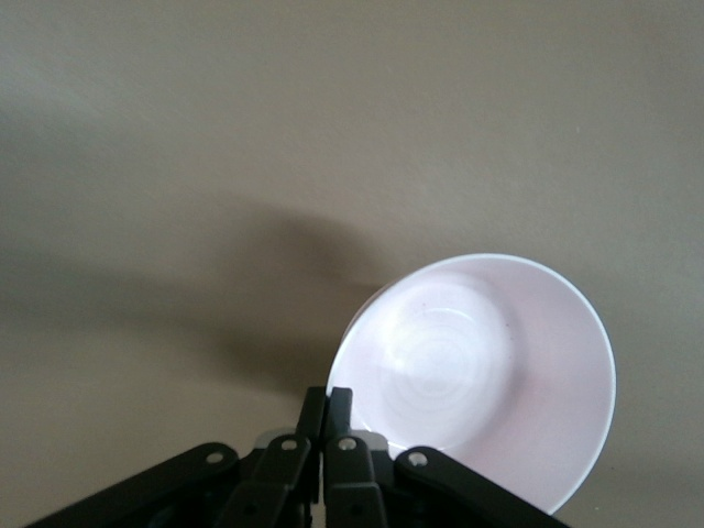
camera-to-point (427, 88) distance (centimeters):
26.6
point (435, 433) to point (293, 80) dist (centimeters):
21.0
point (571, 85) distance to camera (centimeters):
28.6
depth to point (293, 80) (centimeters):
24.9
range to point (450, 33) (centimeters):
26.2
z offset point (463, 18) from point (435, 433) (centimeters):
5.0
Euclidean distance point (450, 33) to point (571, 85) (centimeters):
9.3
